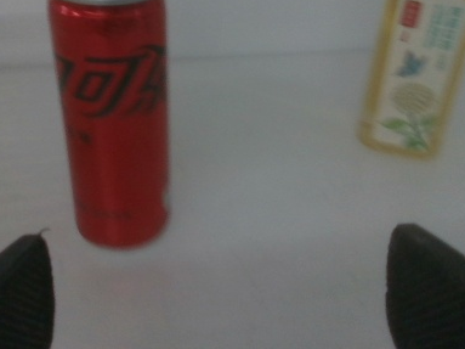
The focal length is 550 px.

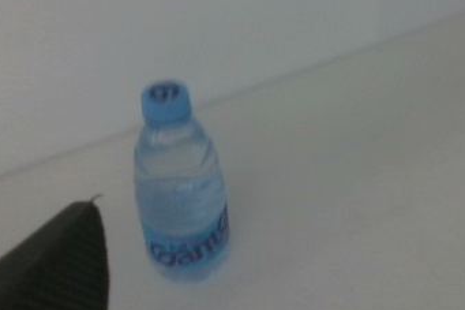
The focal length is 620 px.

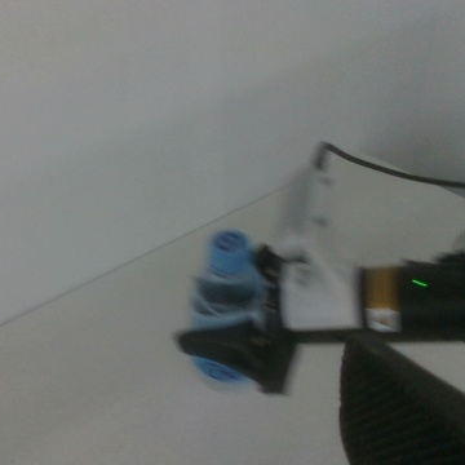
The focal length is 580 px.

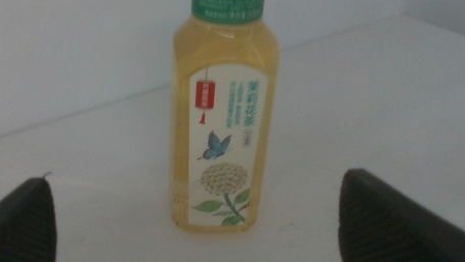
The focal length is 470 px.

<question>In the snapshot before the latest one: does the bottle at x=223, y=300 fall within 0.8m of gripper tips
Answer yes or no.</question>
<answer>yes</answer>
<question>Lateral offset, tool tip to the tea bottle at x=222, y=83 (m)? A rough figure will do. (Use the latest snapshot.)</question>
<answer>Best guess: 0.02m right.</answer>
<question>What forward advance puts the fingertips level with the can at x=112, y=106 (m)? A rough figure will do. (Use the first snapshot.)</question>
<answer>Estimated 0.15m.</answer>
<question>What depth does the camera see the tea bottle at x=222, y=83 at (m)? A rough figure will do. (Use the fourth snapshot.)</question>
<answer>0.26m from the camera.</answer>
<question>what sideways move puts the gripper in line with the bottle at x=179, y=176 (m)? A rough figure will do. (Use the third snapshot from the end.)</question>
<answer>It's 0.07m left.</answer>
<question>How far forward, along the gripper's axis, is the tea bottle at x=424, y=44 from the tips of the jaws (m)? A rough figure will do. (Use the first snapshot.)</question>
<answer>Approximately 0.26m.</answer>
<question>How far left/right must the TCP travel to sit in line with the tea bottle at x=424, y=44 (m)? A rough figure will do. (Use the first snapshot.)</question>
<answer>Estimate: 0.15m right.</answer>
